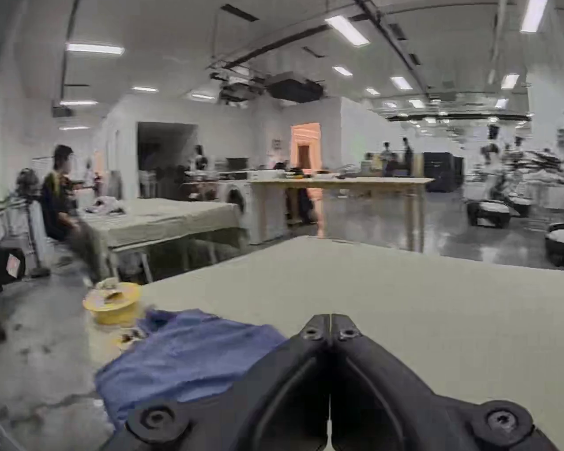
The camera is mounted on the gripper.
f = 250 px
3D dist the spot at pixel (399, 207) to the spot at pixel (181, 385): 19 feet.
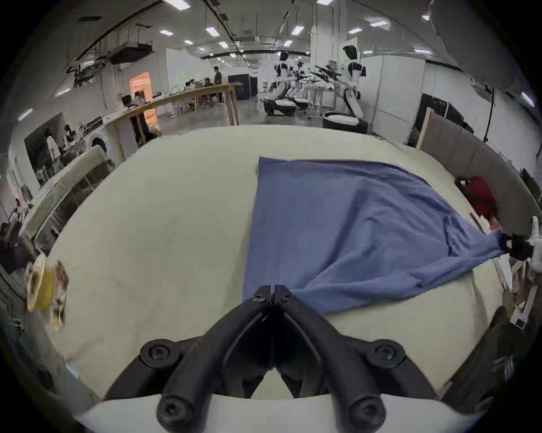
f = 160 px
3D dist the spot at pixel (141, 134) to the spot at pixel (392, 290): 10 feet.
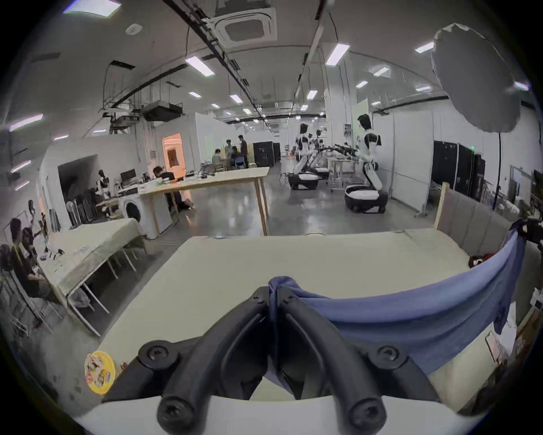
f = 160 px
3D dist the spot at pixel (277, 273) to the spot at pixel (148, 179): 16 feet.
